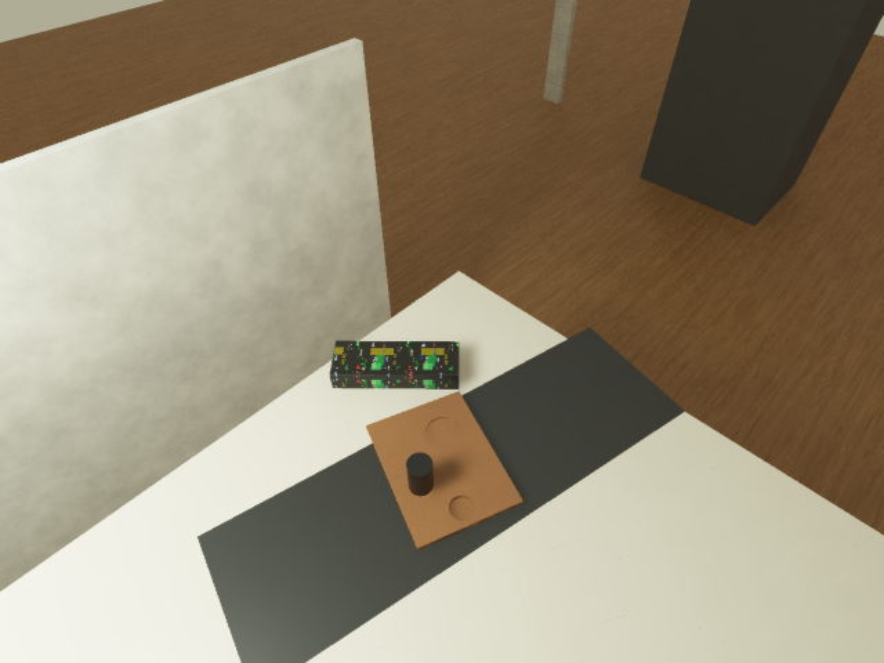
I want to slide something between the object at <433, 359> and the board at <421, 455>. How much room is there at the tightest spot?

0.9 centimetres.

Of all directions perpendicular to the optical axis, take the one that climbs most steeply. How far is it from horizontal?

43°.

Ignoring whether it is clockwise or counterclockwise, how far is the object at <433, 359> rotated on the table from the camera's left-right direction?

1°.

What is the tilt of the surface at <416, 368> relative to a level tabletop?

2°.

